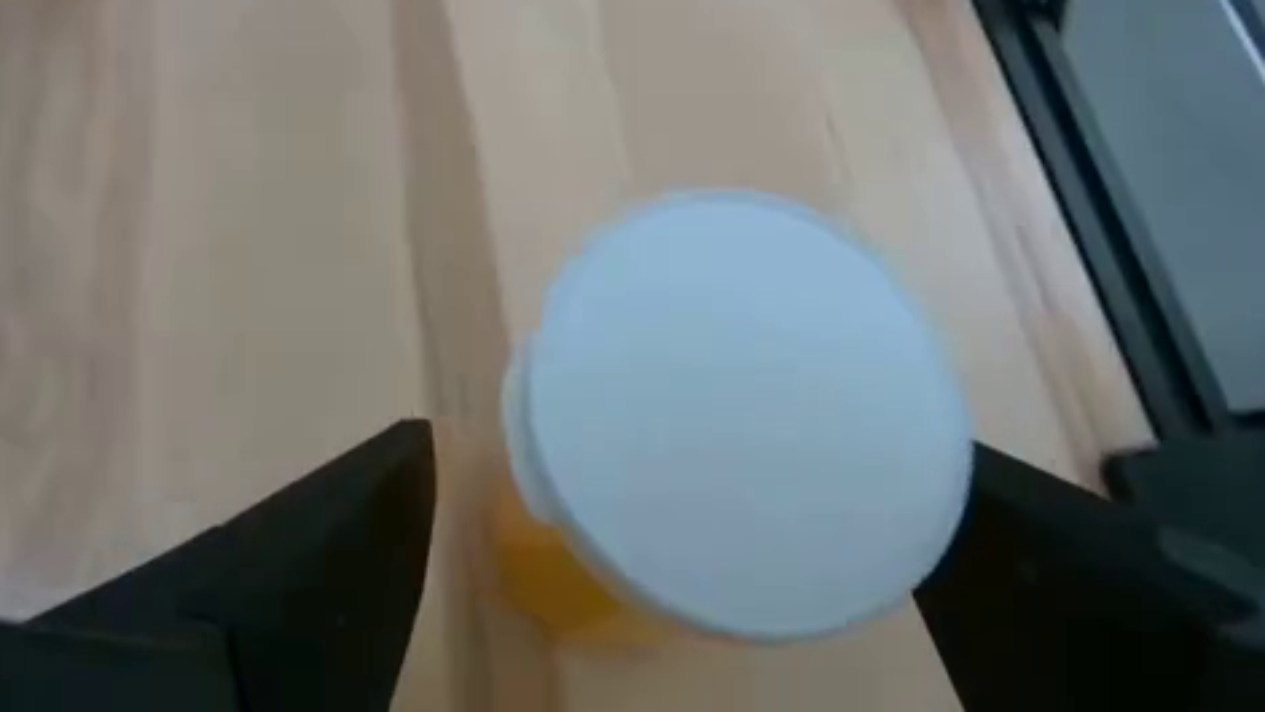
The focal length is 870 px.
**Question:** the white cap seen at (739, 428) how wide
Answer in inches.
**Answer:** About 1.6 in, judging by the image.

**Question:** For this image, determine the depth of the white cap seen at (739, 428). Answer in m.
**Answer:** About 0.075 m.

